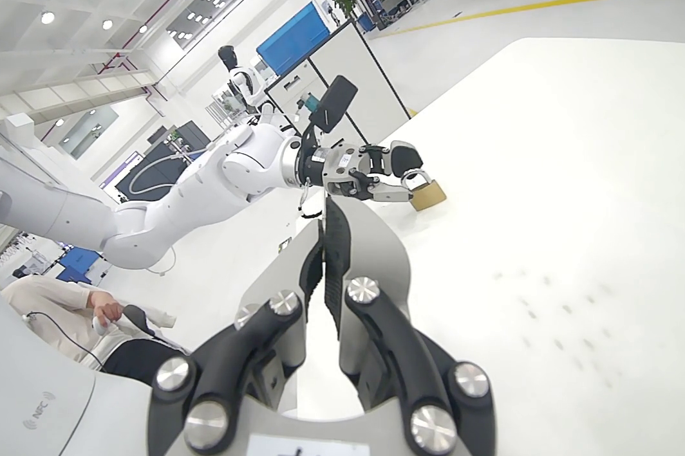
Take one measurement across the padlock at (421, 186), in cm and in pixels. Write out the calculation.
True span ~ 5.5 cm
Edges: (413, 169), (431, 205)
Span in the image = sqrt((431 - 413)**2 + (205 - 169)**2) = 40 px
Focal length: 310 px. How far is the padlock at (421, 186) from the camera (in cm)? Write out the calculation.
Depth = focal length * true span / span in the image = 310 * 5.5 / 40 = 42.6 cm
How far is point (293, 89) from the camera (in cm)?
199.5
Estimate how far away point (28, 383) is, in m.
0.31
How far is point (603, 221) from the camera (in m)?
0.26
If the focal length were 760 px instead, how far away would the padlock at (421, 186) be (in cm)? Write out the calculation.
Depth = focal length * true span / span in the image = 760 * 5.5 / 40 = 104.5 cm
